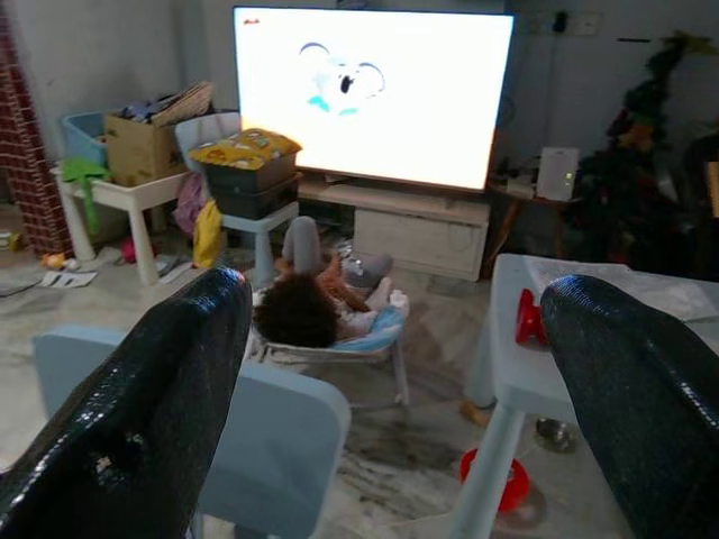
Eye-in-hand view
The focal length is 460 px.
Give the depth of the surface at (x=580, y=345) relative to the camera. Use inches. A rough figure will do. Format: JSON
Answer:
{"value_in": 3}
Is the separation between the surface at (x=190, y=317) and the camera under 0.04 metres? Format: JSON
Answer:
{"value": false}
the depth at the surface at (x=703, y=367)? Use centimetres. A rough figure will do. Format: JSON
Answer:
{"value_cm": 6}
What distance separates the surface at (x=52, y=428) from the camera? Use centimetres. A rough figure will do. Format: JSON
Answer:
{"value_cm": 6}
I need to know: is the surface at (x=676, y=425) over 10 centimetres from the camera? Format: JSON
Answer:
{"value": false}
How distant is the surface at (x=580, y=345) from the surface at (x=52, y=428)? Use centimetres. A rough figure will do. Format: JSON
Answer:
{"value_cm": 9}
